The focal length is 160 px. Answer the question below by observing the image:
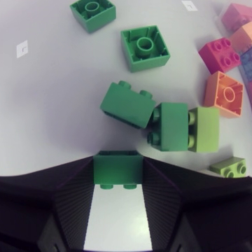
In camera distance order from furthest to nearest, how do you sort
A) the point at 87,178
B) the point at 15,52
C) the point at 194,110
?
the point at 15,52, the point at 194,110, the point at 87,178

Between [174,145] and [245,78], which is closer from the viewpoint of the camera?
[174,145]

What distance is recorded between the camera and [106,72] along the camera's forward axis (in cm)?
13.2

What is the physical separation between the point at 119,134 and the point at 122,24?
0.108m

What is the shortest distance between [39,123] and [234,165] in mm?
176

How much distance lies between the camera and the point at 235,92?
0.387 feet

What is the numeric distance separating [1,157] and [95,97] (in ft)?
0.385

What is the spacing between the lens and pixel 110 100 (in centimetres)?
9.9

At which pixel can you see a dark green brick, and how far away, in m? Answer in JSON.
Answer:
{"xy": [117, 170], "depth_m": 0.101}

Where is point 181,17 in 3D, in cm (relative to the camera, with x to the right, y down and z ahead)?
(6.2, -11.8, 13.7)

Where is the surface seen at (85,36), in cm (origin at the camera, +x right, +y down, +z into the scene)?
(-3.9, -8.6, 13.3)

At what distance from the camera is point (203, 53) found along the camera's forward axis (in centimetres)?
13.0

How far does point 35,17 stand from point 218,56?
20.1cm

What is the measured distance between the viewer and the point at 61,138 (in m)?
0.128

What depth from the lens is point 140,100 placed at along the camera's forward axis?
10.0cm

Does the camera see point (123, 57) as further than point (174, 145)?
Yes

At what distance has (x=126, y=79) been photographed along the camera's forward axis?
132 millimetres

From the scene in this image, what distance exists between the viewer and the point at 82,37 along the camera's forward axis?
0.132 metres
